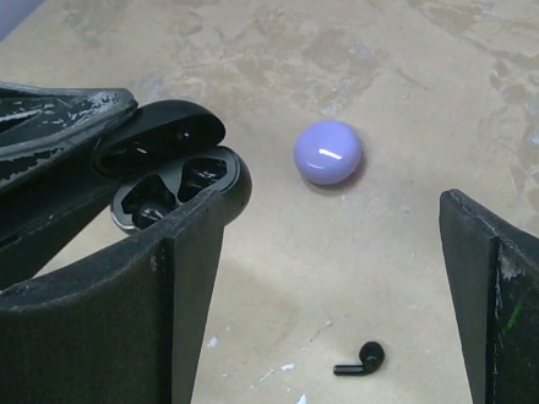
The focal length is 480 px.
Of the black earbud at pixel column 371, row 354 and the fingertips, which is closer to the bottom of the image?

the black earbud at pixel column 371, row 354

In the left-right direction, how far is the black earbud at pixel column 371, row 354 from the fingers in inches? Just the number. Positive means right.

1

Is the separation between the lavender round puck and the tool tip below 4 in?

no

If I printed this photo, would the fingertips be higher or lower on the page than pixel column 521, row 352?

higher

